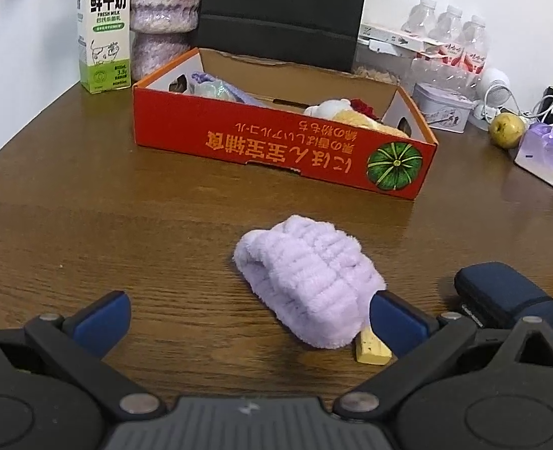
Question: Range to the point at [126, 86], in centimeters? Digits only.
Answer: 54.5

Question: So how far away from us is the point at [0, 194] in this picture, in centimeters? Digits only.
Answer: 29.2

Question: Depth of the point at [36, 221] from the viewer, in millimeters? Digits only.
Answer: 274

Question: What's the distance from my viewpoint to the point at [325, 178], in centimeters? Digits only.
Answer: 39.3

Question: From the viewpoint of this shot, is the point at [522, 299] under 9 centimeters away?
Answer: no

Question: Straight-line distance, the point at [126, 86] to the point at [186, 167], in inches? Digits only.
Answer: 10.9

